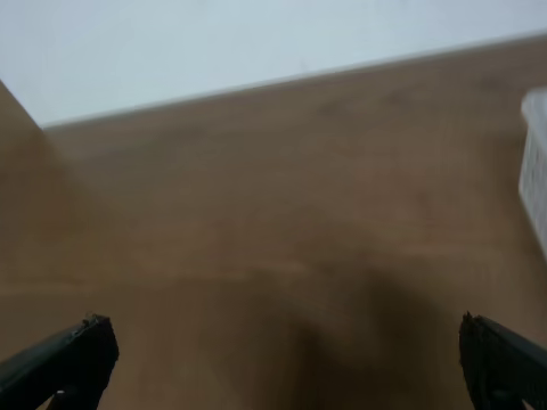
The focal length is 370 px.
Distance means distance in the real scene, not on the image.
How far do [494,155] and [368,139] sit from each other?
0.131 m

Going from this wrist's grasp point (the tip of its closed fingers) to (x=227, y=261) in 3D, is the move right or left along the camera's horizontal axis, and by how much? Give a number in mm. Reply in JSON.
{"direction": "left", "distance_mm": 46}

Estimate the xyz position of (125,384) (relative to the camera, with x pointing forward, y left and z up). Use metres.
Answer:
(0.293, 0.117, -0.142)

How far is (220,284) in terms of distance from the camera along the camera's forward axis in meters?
0.338

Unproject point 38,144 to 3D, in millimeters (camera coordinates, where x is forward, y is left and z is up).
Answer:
(638, 402, 104)

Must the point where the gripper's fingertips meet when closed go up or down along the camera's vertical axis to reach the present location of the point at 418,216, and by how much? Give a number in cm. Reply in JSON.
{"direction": "up", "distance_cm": 2.3}

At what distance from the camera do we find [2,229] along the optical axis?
485 mm

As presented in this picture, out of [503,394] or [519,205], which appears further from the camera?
[519,205]

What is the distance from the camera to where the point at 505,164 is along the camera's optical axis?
35.0 centimetres

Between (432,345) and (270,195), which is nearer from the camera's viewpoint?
(432,345)

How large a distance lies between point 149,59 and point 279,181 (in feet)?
1.042

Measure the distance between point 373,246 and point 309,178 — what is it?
0.115 m

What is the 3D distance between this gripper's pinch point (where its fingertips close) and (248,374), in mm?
203

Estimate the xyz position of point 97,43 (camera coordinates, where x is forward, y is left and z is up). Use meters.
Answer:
(0.560, 0.265, 0.243)

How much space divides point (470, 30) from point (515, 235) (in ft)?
1.082

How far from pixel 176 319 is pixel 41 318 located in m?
0.148

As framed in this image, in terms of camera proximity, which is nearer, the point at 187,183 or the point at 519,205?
the point at 519,205

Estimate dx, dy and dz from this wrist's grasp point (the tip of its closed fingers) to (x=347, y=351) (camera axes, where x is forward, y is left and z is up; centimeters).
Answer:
(17.3, -5.2, -7.3)

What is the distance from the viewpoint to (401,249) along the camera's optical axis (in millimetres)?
315

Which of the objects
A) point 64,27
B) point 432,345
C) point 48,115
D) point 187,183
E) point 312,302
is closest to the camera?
point 432,345

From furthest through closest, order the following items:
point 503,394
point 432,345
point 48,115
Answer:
point 48,115
point 432,345
point 503,394

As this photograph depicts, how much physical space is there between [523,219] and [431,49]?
31.1 centimetres

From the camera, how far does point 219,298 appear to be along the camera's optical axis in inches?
12.88

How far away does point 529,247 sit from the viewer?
28.7 cm

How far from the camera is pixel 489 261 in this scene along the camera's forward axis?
0.942ft

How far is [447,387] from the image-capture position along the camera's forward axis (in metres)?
0.235

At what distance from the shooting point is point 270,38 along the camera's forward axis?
1.727ft
